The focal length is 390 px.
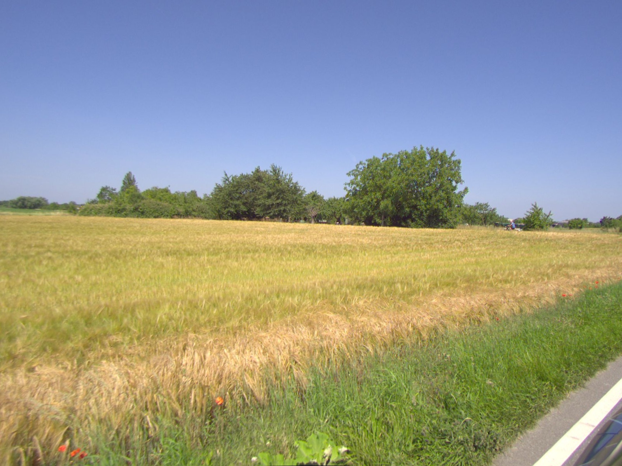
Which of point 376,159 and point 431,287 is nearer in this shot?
point 431,287

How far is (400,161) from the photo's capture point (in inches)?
2040

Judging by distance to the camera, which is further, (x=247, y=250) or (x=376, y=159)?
(x=376, y=159)

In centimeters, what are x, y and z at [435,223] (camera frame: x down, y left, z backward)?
(-107, -1517, -4684)

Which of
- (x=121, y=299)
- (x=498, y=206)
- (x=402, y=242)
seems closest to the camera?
(x=121, y=299)

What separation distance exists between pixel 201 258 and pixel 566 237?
115ft

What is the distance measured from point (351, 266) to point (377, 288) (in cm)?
662

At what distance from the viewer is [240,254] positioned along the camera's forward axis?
52.6ft

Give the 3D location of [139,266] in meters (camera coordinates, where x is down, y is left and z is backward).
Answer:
(1.01, 5.46, -12.31)

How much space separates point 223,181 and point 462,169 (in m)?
37.6

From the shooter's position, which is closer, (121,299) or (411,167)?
(121,299)

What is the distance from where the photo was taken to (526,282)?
10.2 m

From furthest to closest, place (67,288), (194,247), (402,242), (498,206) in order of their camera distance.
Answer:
(498,206) → (402,242) → (194,247) → (67,288)

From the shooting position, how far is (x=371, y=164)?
53766 mm

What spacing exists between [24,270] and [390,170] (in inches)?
1726

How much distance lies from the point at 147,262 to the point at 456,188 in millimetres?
43762

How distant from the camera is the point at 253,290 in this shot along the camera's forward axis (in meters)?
8.60

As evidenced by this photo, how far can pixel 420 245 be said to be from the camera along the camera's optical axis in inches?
963

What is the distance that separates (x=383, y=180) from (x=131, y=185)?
180ft

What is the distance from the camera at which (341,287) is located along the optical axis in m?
8.63

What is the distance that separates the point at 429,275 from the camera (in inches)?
448

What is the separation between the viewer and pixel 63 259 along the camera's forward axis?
12051 mm

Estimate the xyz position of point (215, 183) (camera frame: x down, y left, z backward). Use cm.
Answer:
(-803, 1612, -6520)
